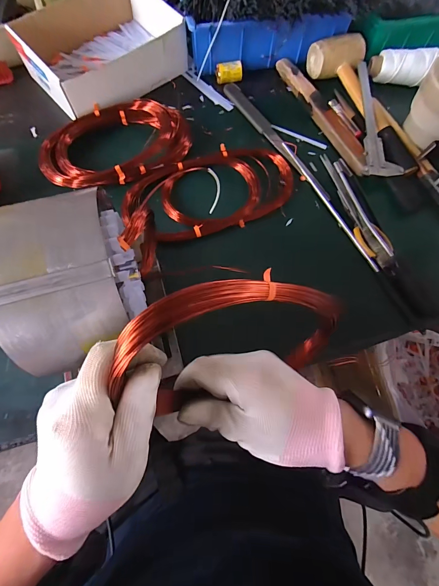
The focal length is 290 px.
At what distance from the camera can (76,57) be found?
54.8 centimetres

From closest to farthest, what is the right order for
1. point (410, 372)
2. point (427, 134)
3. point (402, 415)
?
point (427, 134)
point (402, 415)
point (410, 372)

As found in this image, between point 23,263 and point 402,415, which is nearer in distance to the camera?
point 23,263

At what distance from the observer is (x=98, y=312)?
210 mm

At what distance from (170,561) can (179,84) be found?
69.9 centimetres

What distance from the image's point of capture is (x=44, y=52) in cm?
53.1

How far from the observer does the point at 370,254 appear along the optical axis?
42.1cm

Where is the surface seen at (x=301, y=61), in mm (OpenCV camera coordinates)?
(155, -438, 553)

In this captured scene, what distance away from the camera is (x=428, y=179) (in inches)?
18.22

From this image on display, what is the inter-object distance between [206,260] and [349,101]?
39.1 centimetres

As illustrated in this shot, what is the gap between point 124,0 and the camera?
553 mm

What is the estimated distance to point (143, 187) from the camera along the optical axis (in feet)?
1.461

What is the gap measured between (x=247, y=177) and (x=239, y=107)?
0.178m

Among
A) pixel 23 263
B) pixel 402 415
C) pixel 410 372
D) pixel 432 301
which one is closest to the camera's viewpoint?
pixel 23 263

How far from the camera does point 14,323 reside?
0.205 m

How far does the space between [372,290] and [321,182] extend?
191 mm

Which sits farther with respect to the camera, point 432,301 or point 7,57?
point 7,57

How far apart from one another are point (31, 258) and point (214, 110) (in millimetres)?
466

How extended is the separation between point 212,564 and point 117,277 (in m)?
0.265

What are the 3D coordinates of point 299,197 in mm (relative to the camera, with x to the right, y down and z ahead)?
(127, -152, 464)

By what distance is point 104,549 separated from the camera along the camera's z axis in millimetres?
368

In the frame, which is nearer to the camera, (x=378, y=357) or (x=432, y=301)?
(x=432, y=301)

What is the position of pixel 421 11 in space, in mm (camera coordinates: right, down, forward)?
(345, -482, 500)
